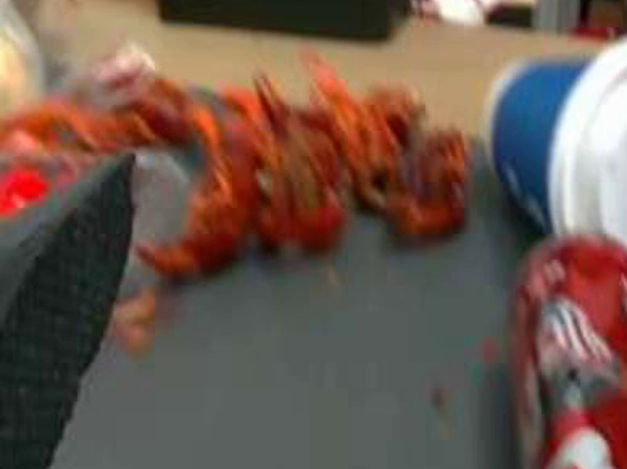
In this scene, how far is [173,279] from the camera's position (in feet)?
1.22

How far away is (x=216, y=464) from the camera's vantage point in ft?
0.92

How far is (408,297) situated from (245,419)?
0.308 ft

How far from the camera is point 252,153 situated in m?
0.41

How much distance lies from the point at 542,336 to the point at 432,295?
116 millimetres

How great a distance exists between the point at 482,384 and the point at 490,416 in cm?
1.7

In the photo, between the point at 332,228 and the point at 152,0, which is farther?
the point at 152,0

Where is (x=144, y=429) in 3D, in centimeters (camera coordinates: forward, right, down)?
(29.4, -6.0, 5.2)

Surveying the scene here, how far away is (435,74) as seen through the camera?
23.90 inches

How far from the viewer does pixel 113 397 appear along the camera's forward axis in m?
0.31

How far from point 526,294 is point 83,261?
0.615 feet

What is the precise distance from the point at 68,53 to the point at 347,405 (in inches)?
17.99

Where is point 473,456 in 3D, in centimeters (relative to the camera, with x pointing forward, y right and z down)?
(27.3, 5.6, 5.8)

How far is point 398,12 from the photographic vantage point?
0.69 metres

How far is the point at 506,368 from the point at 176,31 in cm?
48.6

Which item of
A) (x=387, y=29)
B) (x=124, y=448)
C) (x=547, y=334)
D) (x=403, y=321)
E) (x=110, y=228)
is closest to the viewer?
(x=110, y=228)

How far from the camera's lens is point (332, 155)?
41.1 centimetres

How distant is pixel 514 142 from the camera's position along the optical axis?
0.37 m

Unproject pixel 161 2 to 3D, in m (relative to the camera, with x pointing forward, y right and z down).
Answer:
(0.726, -0.138, -0.162)

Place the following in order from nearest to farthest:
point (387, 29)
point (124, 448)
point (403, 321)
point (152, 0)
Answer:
1. point (124, 448)
2. point (403, 321)
3. point (387, 29)
4. point (152, 0)

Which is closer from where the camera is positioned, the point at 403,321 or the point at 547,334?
the point at 547,334

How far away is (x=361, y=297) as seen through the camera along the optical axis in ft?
1.17

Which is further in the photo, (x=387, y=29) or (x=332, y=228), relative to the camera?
(x=387, y=29)
